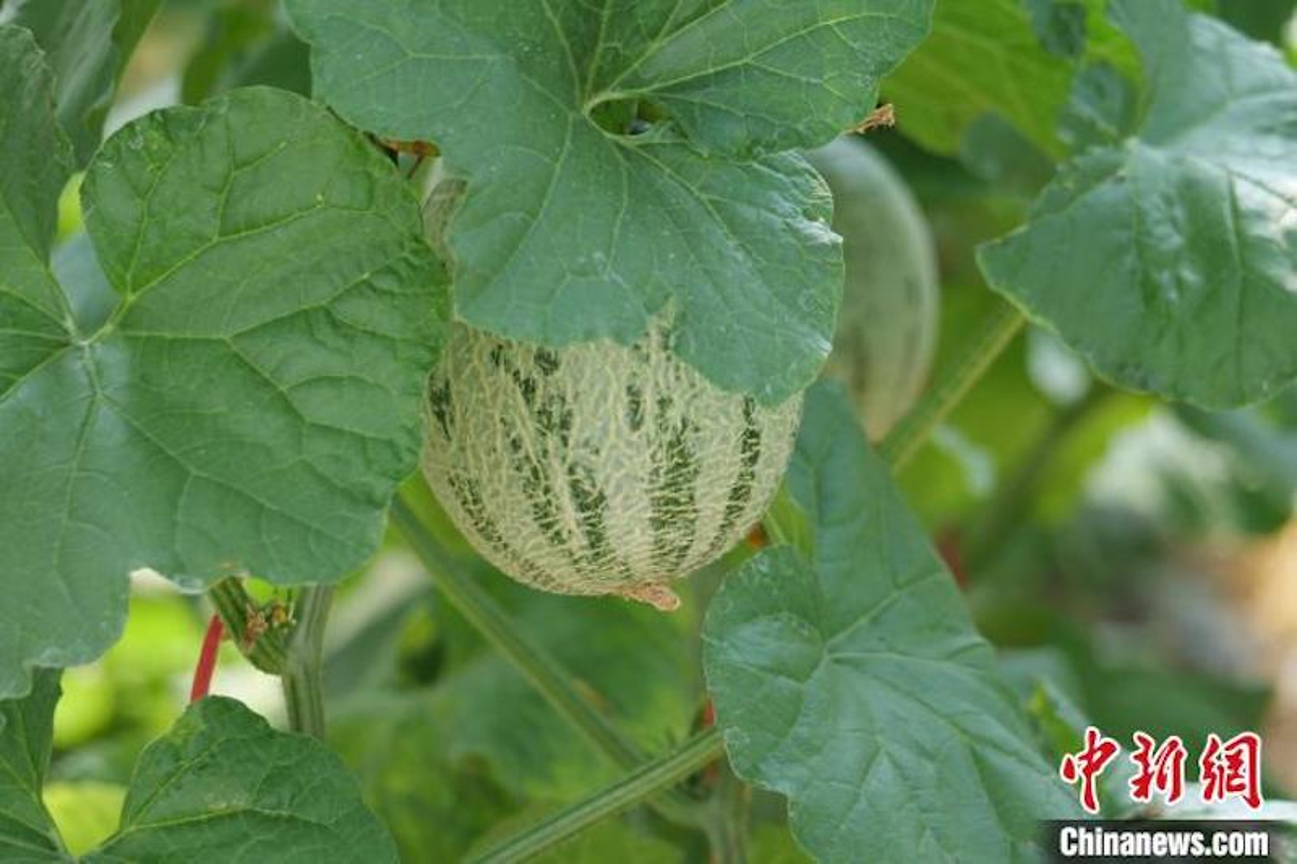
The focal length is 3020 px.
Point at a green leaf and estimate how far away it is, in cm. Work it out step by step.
Position in the image: (242, 798)
Opposite edges: (132, 788), (381, 824)
Span in pixels = √((381 − 132)² + (824 − 788)²) = 252 px
True span ≈ 8.2 cm
Depth = focal length × true span / span in pixels = 3020 × 8.2 / 252 = 98.3 cm
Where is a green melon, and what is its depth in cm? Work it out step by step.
Position in the image: (599, 459)
Opposite edges: (430, 433), (774, 488)
Span in pixels = √((774 − 430)² + (488 − 433)²) = 348 px
True span ≈ 11.3 cm
Depth = focal length × true span / span in pixels = 3020 × 11.3 / 348 = 98.1 cm
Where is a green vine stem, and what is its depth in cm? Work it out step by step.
Position in the image: (527, 655)
Opposite edges: (391, 509), (689, 824)
Span in pixels = √((689 − 391)² + (824 − 509)²) = 434 px
True span ≈ 16.0 cm
Depth = focal length × true span / span in pixels = 3020 × 16.0 / 434 = 111.3 cm
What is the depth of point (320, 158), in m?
0.934
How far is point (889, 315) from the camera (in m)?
1.345
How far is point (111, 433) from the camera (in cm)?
92.0
